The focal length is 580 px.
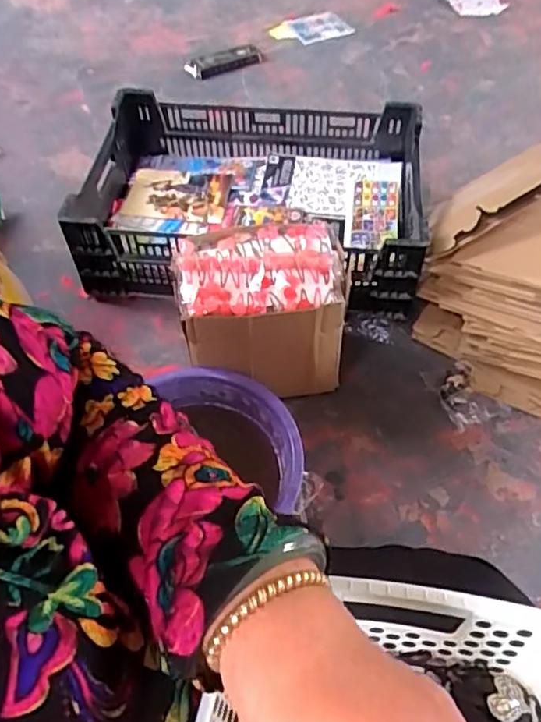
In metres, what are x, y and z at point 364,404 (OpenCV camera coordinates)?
(0.155, 0.071, 0.963)

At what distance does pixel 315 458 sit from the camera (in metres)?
0.901

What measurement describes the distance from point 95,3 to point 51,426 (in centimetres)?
213.6

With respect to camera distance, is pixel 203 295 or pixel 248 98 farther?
pixel 248 98

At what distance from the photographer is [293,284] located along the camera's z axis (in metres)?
0.805

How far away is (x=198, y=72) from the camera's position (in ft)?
5.294

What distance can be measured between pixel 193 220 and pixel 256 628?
3.345ft

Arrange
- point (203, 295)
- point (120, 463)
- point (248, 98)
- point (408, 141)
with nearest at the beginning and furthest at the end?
1. point (120, 463)
2. point (203, 295)
3. point (408, 141)
4. point (248, 98)

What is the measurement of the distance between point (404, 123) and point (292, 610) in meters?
1.115

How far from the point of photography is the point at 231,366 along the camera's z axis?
87.9 centimetres

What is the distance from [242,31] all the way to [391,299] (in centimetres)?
114.8

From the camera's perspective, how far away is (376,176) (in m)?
1.185

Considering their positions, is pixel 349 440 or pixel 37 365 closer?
pixel 37 365

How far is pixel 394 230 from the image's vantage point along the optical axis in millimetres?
1096

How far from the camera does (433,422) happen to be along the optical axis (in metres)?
0.930

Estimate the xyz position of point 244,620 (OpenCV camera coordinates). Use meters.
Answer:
(-0.010, 0.097, 0.217)

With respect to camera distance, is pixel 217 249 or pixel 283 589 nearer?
pixel 283 589

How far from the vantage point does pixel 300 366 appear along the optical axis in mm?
890

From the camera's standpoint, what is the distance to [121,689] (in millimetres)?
225

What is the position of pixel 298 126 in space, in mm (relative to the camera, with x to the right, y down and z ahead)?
(57, -472, 1186)

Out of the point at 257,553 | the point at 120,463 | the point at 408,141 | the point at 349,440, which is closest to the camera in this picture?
the point at 257,553

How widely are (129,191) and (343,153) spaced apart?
457 mm

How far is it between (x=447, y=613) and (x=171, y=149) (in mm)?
1189
